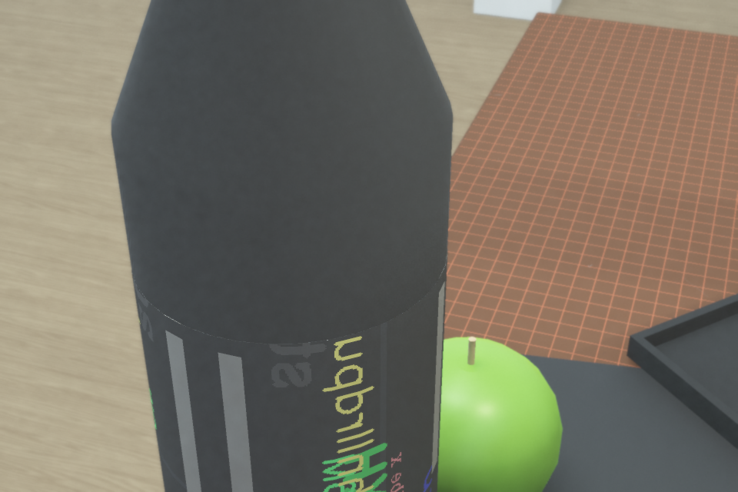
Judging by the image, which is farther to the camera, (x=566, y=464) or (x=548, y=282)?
(x=548, y=282)

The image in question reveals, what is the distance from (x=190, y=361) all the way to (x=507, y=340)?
0.834 feet

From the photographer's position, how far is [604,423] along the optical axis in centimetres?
42.9

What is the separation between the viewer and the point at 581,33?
29.96 inches

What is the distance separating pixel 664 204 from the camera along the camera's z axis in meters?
0.57

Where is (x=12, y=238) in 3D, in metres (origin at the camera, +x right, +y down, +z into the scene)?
(-0.606, -0.012, 1.852)

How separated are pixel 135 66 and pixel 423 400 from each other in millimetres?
105

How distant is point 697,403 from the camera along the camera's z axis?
0.43 meters

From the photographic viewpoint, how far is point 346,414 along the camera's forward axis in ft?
0.81

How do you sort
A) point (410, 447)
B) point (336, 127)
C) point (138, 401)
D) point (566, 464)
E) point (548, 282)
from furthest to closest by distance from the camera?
1. point (138, 401)
2. point (548, 282)
3. point (566, 464)
4. point (410, 447)
5. point (336, 127)

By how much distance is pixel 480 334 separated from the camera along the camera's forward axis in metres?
0.48

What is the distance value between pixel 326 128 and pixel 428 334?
0.07 m

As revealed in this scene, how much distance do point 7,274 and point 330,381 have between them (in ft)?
5.35

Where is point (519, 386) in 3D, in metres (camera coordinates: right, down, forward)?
(0.050, 0.047, 0.362)

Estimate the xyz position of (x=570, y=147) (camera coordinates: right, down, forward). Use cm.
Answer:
(11.5, -5.6, 62.3)

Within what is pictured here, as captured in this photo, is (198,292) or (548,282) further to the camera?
(548,282)

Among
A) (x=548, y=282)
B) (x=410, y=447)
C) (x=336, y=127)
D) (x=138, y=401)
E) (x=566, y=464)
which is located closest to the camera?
(x=336, y=127)

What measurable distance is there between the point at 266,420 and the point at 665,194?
1.263 feet

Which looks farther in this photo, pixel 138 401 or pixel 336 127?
pixel 138 401

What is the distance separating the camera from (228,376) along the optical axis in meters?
0.24

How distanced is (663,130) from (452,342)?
31.4cm

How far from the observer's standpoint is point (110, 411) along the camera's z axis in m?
1.49

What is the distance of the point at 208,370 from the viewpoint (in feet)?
0.79
